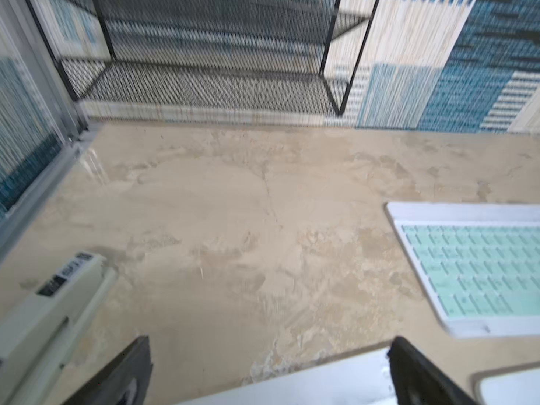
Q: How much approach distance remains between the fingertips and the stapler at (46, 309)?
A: 4.8 cm.
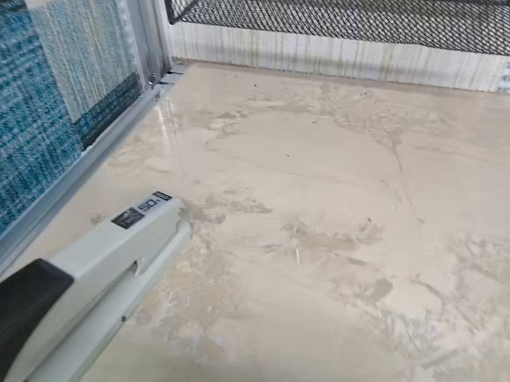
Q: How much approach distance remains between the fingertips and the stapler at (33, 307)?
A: 4.5 cm.
